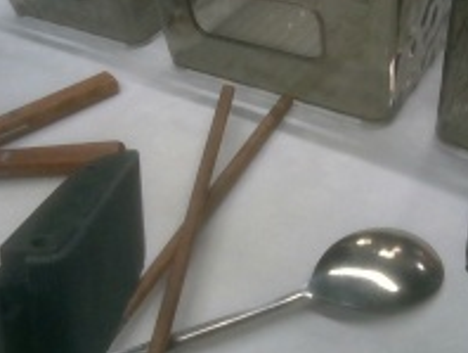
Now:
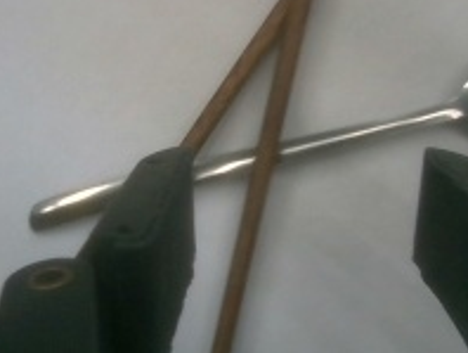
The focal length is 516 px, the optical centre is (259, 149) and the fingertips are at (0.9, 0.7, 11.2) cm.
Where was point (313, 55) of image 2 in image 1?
[200, 269]
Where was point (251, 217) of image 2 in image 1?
out of view
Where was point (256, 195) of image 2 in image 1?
out of view
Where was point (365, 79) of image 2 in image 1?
[240, 280]
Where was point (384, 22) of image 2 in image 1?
[253, 241]
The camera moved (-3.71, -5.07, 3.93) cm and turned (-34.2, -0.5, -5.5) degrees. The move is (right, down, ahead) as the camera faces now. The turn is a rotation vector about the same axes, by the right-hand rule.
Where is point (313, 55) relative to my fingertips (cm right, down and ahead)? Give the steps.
Same point in image 1: (200, 269)
Lens distortion: small
Without the rotation = (200, 269) rotated by (34.2, 0.5, 5.5) degrees = (206, -56)
Disparity in y = -56 - 55 = -111 px
Pixels from centre = -56 - 149 = -205 px
Depth = (focal length × move down - pixels from centre × move ahead) / disparity = (516 × (-5.07) - (-205) × 3.93) / (-111) = (-2616.12 - (-805.65)) / (-111) = -1810.47 / (-111) = 16.3 cm
Right of the camera = (x - centre x) × depth / focal length = (313 - 259) × 16.3 / 516 = 1.7 cm
Down from the camera = (y - centre y) × depth / focal length = (55 - 149) × 16.3 / 516 = -3.0 cm
Offset = (right, down, depth) - fingertips = (1.7, -3.0, 16.3) - (0.9, 0.7, 11.2) = (0.8, -3.7, 5.1) cm
Is that point where the fingertips would close? no
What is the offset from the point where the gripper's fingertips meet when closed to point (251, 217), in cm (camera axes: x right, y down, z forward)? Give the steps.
Same point in image 1: out of view, so can't triangulate
Depth by eye ≈ 15.0 cm
Right of the camera = (x - centre x) × depth / focal length = (251 - 259) × 15.0 / 516 = -0.2 cm
Down from the camera = (y - centre y) × depth / focal length = (217 - 149) × 15.0 / 516 = 2.0 cm
Offset = (right, down, depth) - fingertips = (-0.2, 2.0, 15.0) - (0.9, 0.7, 11.2) = (-1.1, 1.3, 3.8) cm
Is that point where the fingertips would close? no
